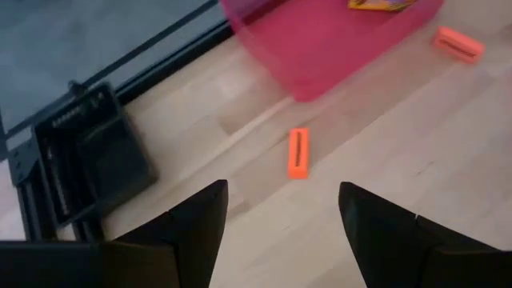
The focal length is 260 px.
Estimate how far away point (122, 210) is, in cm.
31.7
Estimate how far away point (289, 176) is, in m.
0.297
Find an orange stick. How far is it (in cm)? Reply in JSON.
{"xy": [299, 133], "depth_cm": 30.9}
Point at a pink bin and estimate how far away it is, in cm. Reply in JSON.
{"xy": [312, 38], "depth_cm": 37.2}
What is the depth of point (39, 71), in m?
1.834
